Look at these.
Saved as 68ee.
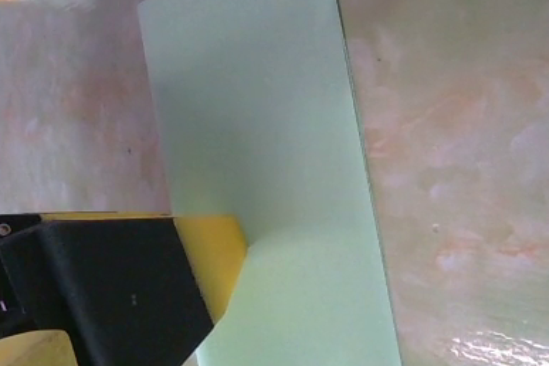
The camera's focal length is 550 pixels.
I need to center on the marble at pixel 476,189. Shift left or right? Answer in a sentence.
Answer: Pretty sure it's right.
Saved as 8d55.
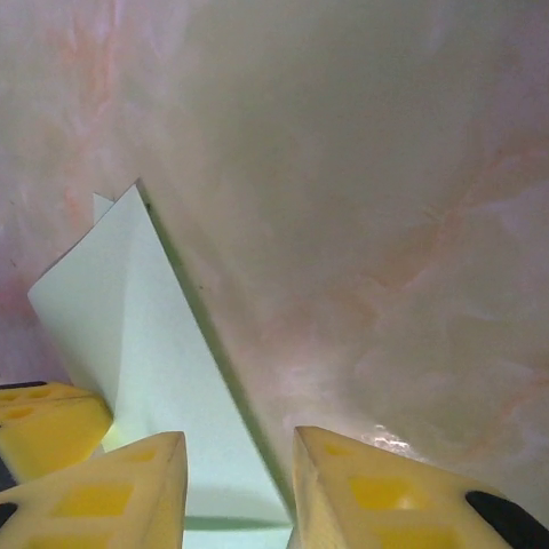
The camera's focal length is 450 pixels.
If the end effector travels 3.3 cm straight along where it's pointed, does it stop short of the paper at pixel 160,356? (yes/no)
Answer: yes
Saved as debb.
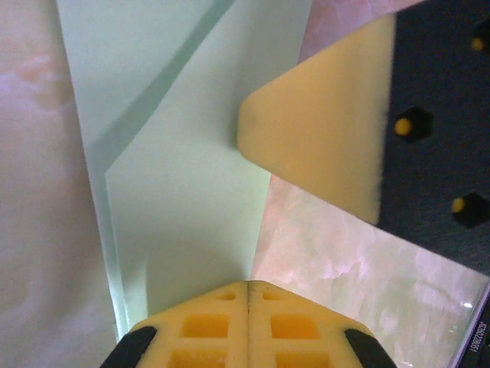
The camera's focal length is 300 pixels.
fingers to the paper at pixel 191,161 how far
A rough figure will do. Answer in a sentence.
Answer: It's 4 cm.
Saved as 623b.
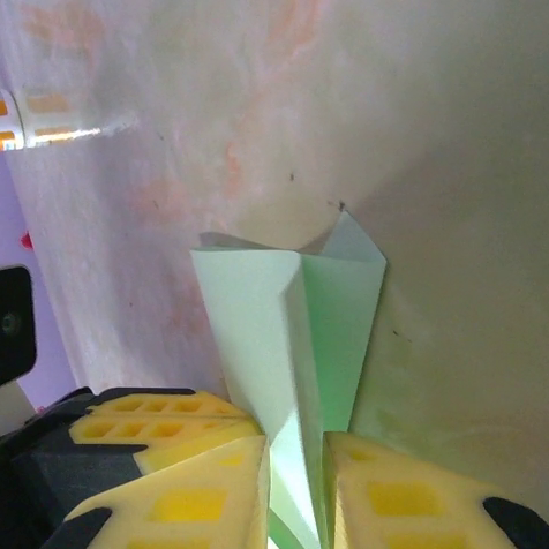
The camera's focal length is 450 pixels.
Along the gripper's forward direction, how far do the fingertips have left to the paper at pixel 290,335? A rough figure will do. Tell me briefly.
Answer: Around 3 cm to go.
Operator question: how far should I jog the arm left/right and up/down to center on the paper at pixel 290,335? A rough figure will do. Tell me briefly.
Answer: Approximately 0 cm to the left and 1 cm up.
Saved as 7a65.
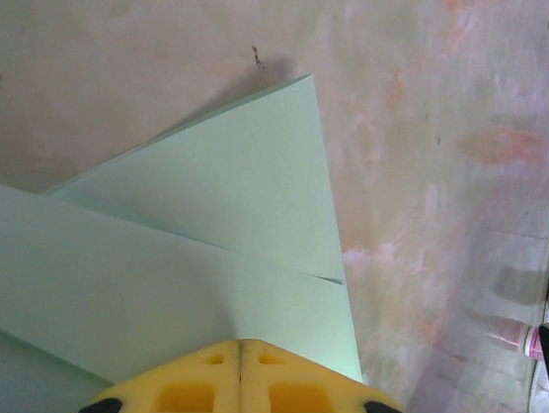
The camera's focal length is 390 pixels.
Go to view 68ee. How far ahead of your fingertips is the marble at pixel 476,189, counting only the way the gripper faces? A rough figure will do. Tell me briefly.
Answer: Roughly 6 cm ahead of the tips.
